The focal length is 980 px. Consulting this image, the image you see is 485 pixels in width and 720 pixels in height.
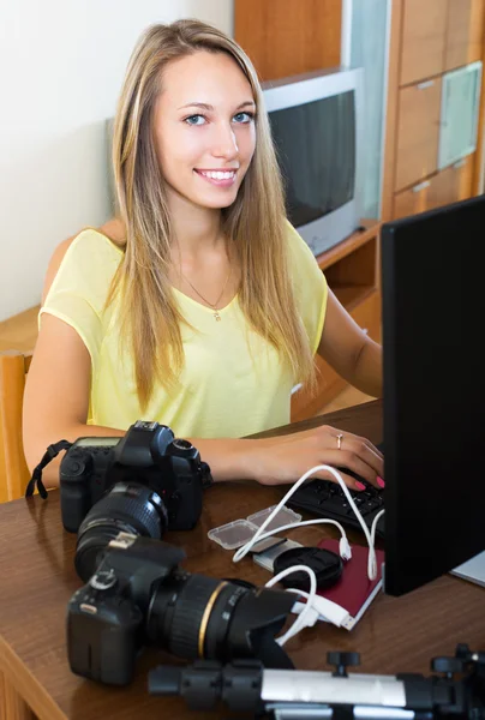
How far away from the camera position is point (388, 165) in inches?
153

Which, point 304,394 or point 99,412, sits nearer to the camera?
point 99,412

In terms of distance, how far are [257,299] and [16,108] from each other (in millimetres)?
1149

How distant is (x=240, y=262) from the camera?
1689mm

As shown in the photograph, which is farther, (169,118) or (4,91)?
(4,91)

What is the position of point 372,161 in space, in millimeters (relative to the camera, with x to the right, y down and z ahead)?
(513, -783, 3869)

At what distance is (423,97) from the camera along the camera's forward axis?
159 inches

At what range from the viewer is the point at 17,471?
1556 mm

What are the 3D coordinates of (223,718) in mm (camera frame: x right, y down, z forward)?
(-16, 314, 861)

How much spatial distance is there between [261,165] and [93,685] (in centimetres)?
101

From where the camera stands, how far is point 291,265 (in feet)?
5.80

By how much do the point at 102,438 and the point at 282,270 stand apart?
2.05 feet

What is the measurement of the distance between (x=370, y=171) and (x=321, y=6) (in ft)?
2.37

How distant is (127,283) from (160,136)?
25 cm

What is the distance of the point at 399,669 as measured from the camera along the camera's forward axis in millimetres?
926

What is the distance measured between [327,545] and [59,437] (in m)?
0.42

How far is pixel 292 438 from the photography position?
133cm

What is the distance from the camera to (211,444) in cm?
131

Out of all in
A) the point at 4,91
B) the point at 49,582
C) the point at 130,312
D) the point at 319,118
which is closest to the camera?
the point at 49,582

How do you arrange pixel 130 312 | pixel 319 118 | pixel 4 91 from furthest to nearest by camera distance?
pixel 319 118 > pixel 4 91 > pixel 130 312

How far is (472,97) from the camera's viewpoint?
468cm

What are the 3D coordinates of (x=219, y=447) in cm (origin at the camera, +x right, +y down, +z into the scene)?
(-3, 12, 131)

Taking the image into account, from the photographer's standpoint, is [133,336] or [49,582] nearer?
[49,582]
